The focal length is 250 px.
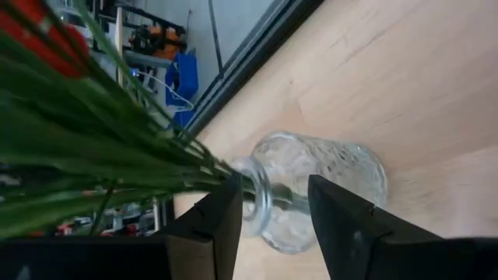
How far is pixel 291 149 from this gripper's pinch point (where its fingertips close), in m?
0.036

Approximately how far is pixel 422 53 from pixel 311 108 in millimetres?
95

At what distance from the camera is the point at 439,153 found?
0.146 metres

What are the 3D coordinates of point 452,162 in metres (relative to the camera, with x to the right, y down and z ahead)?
(0.115, 0.012, 0.141)

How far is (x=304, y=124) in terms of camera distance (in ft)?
0.778

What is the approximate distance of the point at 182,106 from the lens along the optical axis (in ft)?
10.256

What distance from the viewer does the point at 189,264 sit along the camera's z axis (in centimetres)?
4.2

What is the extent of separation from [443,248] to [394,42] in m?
0.167

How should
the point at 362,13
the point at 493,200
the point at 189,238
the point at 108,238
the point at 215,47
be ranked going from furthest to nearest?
1. the point at 215,47
2. the point at 362,13
3. the point at 493,200
4. the point at 189,238
5. the point at 108,238

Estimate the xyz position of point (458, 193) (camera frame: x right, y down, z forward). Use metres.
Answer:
(0.116, 0.029, 0.138)

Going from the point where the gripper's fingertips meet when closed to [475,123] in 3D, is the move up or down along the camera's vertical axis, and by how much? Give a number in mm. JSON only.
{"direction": "up", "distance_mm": 28}

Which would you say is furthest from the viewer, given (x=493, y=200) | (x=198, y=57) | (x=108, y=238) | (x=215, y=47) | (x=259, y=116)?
(x=198, y=57)

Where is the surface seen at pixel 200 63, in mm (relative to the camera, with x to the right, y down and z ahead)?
(-531, -838, 2680)

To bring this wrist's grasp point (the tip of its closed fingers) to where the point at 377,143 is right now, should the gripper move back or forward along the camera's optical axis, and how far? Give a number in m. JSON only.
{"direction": "forward", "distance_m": 0.069}

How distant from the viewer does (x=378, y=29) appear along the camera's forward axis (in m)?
0.178

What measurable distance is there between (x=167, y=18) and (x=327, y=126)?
419.5 cm

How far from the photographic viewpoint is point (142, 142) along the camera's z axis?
102 millimetres

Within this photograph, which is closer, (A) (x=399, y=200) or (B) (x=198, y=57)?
(A) (x=399, y=200)

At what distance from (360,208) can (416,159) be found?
0.112 metres

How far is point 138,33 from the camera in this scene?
113.80 inches

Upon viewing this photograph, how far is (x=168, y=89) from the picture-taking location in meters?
2.937

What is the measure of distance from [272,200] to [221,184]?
38mm

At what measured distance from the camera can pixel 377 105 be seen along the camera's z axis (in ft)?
0.585

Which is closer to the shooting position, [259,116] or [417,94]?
[417,94]

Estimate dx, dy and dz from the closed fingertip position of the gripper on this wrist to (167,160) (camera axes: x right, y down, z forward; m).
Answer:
(-0.047, -0.010, 0.002)

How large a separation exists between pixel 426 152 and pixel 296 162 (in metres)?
0.084

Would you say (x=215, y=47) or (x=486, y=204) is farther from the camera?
(x=215, y=47)
